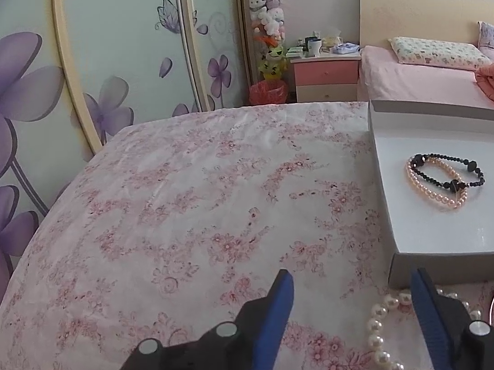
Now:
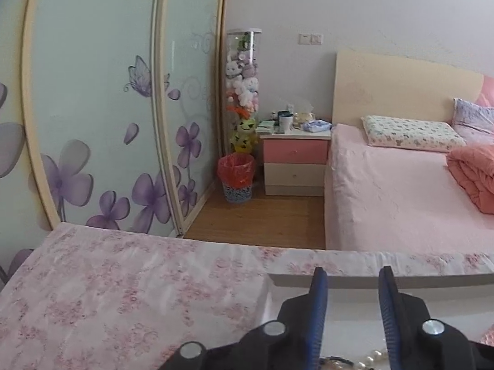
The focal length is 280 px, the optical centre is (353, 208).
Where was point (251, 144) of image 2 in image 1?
[280, 70]
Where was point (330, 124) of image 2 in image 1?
[359, 46]
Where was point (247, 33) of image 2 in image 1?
out of view
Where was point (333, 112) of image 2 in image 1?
[360, 36]
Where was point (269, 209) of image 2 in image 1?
hidden
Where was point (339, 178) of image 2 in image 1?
[375, 91]
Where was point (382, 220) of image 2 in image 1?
hidden
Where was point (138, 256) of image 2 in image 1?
[225, 120]
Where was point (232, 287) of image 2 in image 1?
[330, 123]
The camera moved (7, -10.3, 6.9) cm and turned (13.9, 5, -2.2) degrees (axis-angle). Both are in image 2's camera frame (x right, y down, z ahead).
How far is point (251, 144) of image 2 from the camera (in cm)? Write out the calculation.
In image 1: (280, 70)
Lens distortion: too large to triangulate
Depth ≈ 183.8 cm
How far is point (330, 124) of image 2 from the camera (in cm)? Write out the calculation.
In image 1: (359, 46)
Lens distortion: too large to triangulate
Depth ≈ 193.0 cm
